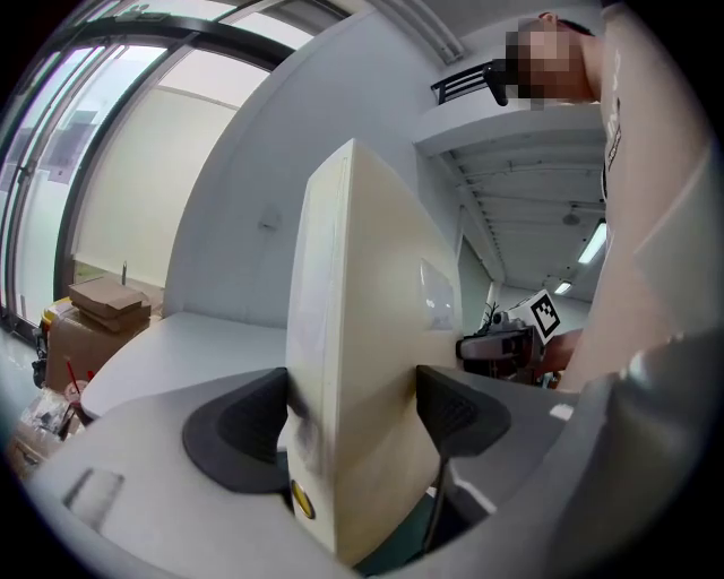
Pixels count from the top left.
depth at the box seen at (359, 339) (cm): 6.9
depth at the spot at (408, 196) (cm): 11.7
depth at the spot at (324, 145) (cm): 78.3
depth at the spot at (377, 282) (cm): 8.3
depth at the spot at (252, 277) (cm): 70.6
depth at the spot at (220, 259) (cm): 60.5
